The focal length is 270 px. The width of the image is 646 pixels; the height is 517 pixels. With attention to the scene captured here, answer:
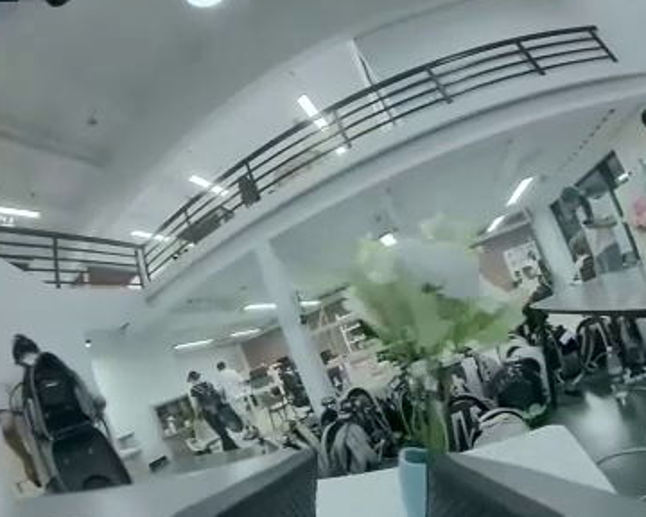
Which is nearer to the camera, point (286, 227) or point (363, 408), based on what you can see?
point (363, 408)

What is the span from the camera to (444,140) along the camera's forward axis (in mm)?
2562

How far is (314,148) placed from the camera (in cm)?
349.1

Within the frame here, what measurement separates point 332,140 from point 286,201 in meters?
1.030

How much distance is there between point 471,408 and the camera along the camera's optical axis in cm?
114.3

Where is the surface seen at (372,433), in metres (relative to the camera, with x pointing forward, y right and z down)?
(1.693, 0.331, 1.279)

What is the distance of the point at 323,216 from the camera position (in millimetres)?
3249

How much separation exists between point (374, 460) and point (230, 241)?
2.923 metres

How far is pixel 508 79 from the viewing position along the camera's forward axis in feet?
8.398

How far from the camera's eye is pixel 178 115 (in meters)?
4.147

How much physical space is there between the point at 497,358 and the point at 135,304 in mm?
4929

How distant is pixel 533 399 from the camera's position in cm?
116.0

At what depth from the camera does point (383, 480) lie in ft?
1.070

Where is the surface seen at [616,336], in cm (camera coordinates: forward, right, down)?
(117.0, 203.4, 43.8)

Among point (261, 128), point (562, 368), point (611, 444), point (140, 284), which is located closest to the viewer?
point (611, 444)

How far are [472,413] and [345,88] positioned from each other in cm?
591.2

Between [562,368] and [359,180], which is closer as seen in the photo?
[562,368]
